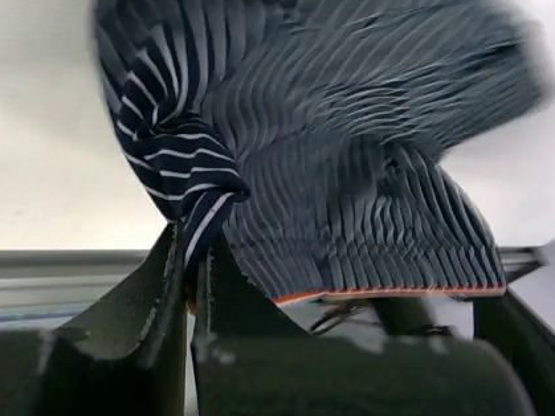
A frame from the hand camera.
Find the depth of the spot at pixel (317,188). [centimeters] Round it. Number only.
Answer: 29
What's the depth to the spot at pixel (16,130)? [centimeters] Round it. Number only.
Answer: 22
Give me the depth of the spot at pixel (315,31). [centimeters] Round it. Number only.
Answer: 23
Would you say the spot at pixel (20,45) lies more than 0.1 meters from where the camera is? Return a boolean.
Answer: true
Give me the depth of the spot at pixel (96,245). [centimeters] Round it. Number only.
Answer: 33
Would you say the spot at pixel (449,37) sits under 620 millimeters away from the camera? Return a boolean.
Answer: true
